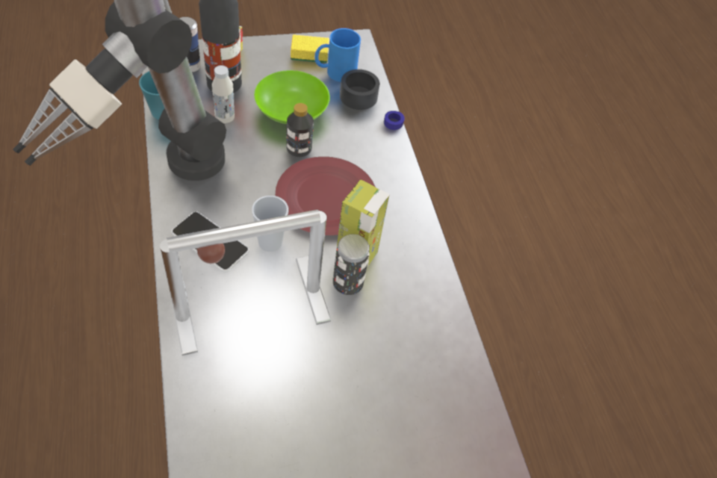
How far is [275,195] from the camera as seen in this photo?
1562mm

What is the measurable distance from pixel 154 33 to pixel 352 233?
514 mm

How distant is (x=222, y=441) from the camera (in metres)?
1.24

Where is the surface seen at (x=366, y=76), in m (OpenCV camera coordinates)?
(0.020, -0.413, 1.792)

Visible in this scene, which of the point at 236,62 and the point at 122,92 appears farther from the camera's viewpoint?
the point at 122,92

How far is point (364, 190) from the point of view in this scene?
1.36m

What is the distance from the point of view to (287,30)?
3340 mm

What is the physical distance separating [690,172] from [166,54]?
253.7 cm

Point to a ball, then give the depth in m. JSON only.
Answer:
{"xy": [211, 253], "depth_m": 1.204}

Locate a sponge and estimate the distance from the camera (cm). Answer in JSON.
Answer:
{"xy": [308, 48], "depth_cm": 183.9}

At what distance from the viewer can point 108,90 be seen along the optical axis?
1195 mm

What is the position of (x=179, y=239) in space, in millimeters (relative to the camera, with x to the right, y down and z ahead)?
(-298, 1, 1173)

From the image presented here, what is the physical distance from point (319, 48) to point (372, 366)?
0.84 metres

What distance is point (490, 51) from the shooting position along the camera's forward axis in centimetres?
339.0

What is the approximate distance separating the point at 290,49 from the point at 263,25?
5.314 ft

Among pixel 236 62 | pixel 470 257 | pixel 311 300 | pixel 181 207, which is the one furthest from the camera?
pixel 470 257

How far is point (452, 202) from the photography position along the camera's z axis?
279.9cm

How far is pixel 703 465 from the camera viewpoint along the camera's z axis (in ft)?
7.36

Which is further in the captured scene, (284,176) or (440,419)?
(284,176)
